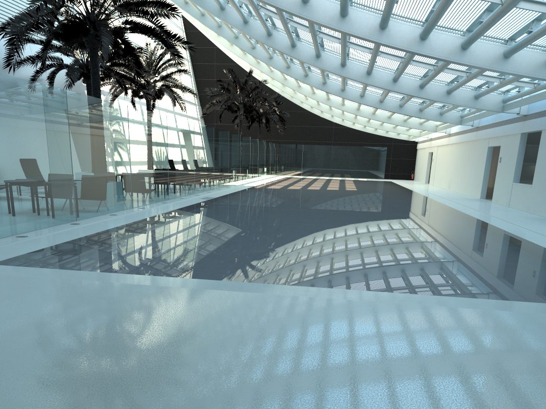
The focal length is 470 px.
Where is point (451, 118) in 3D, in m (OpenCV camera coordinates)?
(8.43, -3.97, 23.25)

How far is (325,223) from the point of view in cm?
1160

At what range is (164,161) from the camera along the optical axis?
1543 centimetres

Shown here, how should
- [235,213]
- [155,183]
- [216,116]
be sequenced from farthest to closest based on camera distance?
[216,116]
[155,183]
[235,213]

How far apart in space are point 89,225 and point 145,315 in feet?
20.4

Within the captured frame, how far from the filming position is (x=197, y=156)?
18968mm

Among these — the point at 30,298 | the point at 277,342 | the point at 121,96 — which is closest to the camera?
the point at 277,342

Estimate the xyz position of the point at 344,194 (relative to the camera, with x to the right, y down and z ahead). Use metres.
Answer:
(3.26, -0.42, 21.83)

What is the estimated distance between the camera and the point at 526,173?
19.0 m

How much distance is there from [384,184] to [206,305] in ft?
97.6

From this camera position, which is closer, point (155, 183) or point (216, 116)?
point (155, 183)

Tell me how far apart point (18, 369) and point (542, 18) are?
1073 cm

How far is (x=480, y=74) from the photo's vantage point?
1354 cm

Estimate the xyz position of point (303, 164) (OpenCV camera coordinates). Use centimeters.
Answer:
(260, -339, 4184)

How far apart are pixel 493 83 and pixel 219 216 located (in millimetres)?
9983

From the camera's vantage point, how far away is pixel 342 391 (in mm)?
2919

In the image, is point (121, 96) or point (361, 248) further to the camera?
point (121, 96)

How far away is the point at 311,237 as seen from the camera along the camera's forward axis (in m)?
9.48

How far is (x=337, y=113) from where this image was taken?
3590cm

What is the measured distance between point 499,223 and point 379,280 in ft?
26.6

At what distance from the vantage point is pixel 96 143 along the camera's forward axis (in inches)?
441

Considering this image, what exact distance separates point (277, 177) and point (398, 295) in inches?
1330

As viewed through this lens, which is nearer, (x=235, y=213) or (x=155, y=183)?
(x=235, y=213)
